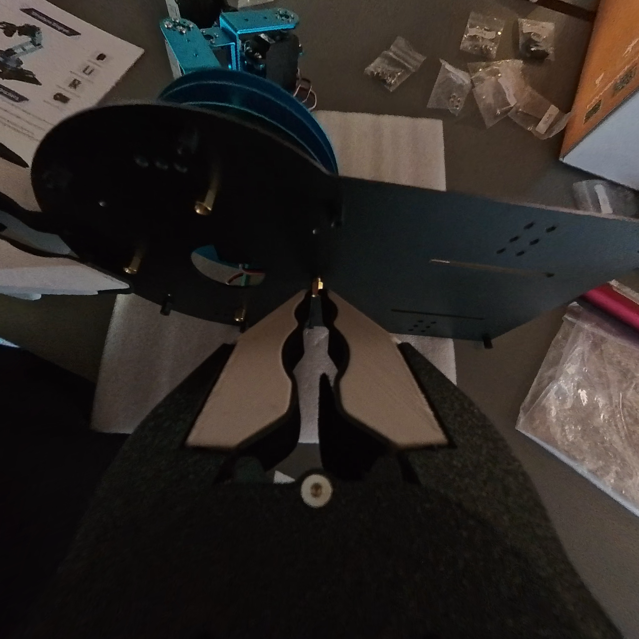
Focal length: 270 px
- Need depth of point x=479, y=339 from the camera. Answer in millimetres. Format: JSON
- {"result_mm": 224}
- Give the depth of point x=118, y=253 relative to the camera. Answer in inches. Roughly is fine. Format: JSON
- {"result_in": 6}
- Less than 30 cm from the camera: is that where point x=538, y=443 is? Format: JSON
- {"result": true}
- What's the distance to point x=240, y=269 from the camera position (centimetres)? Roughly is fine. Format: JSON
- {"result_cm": 17}
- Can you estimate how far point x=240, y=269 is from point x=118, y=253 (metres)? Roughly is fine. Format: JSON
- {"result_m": 0.06}
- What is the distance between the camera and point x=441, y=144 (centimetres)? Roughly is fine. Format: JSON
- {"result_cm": 27}
